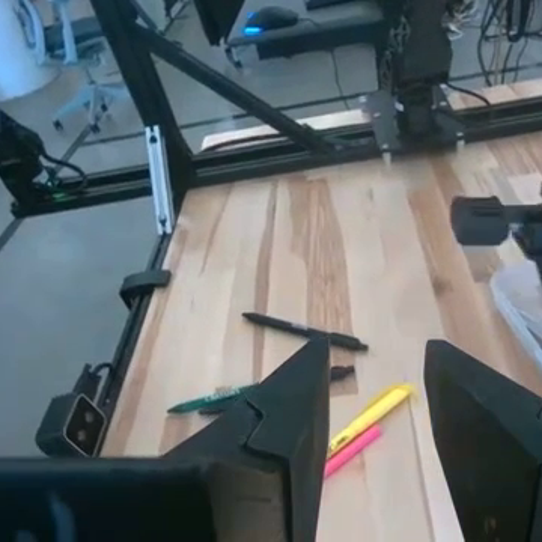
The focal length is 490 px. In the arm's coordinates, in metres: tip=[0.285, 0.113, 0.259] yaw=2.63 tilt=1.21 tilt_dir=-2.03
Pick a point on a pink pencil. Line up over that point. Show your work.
Pink pencil: at (372, 431)
Going straight down, the gripper lands: below the image
Offset right in the image ~ -0.018 m
Offset up in the image ~ 0.142 m
Image right, in the arm's axes = (cos(yaw), sin(yaw)) = (cos(2.63), sin(2.63)) = (-0.872, 0.490)
Image up, in the arm's axes = (-sin(yaw), cos(yaw)) = (-0.490, -0.872)
Move = offset right * image right + offset up * image up = -0.018 * (-0.872, 0.490) + 0.142 * (-0.490, -0.872) = (-0.054, -0.133) m
Goal = tip + move = (0.285, 0.113) + (-0.054, -0.133) = (0.231, -0.020) m
Length of the move = sqrt((-0.054)**2 + (-0.133)**2) = 0.144 m
Lined up already (within 0.02 m)? 0.144 >= 0.02, so no
